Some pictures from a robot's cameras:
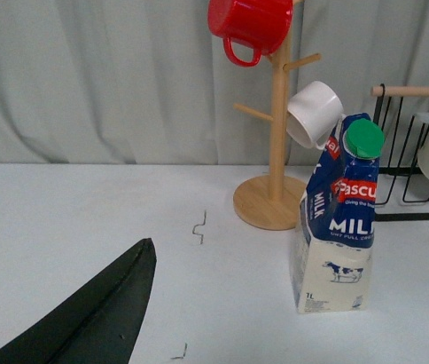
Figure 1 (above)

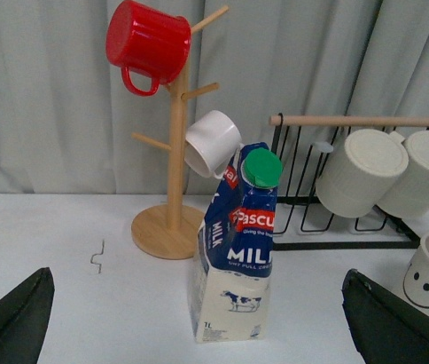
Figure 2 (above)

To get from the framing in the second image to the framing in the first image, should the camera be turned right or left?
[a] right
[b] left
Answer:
b
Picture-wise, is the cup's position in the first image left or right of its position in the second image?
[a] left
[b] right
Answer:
b
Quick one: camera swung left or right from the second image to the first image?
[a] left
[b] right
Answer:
a
